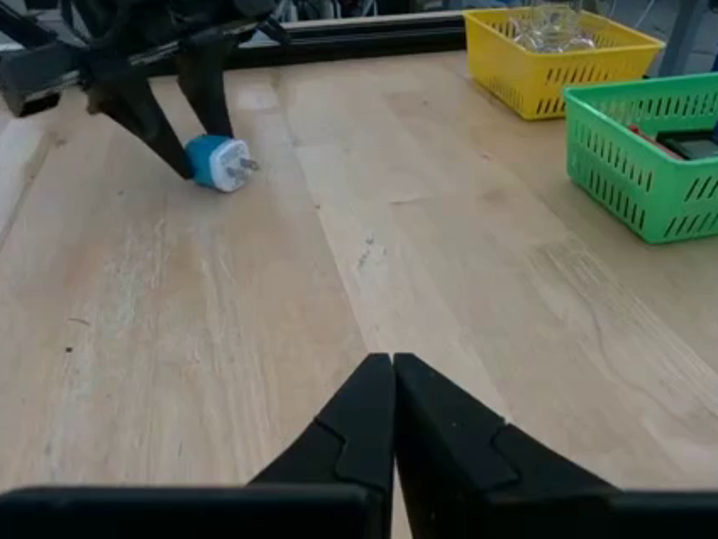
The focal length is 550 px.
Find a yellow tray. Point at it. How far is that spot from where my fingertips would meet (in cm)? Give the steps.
Where the fingertips would meet: pixel (390, 377), depth: about 10.9 cm
Yellow tray: pixel (524, 75), depth: about 43.5 cm
Ahead = object depth - fingertip depth = 43.5 - 10.9 = 32.6 cm
Right of the fingertips: about 13.8 cm
Down from the fingertips: about -18.3 cm
Total distance = sqrt(ahead^2 + right^2 + down^2) = sqrt(32.6^2 + 13.8^2 + (-18.3)^2) = 39.9 cm
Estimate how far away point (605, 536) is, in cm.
3.6
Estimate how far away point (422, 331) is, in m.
0.256
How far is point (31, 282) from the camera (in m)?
0.293
